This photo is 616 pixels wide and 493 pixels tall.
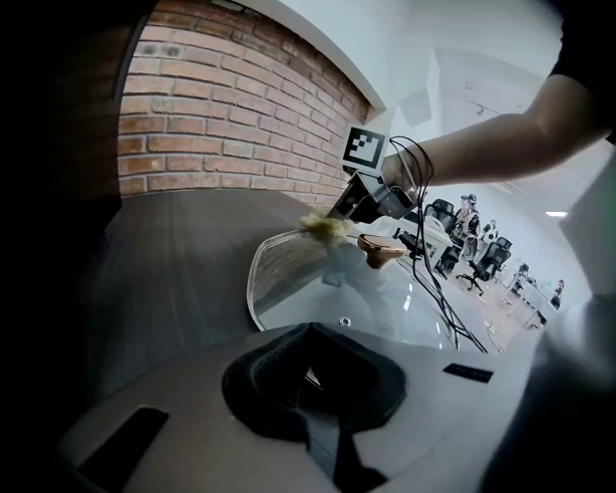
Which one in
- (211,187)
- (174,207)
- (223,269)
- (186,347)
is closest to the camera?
(186,347)

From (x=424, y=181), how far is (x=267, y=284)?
27.8 cm

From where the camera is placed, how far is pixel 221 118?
368 mm

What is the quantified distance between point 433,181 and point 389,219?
98.8cm

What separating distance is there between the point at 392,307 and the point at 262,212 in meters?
0.344

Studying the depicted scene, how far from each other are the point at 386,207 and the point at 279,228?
207 mm

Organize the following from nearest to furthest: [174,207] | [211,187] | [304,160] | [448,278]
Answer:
1. [174,207]
2. [211,187]
3. [304,160]
4. [448,278]

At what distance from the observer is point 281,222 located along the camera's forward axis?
34.1 centimetres

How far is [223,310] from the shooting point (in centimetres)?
12.3

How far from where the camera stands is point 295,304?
0.497ft

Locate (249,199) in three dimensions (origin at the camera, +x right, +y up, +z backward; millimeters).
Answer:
(-186, 150, -451)

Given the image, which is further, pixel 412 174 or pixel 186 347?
pixel 412 174

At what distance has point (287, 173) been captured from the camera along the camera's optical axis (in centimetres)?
66.7

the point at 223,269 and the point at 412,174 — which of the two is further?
the point at 412,174

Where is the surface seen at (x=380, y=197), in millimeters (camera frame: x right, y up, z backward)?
(110, 75, -211)

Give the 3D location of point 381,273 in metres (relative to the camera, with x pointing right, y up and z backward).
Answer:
(0.124, -0.045, -0.237)

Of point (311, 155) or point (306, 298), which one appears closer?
point (306, 298)

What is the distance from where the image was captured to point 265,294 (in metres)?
0.153

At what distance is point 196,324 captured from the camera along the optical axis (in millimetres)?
102

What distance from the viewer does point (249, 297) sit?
144mm

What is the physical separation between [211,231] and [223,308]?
164 mm

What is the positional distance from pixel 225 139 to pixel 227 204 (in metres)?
0.268

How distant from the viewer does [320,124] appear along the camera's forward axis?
633 mm
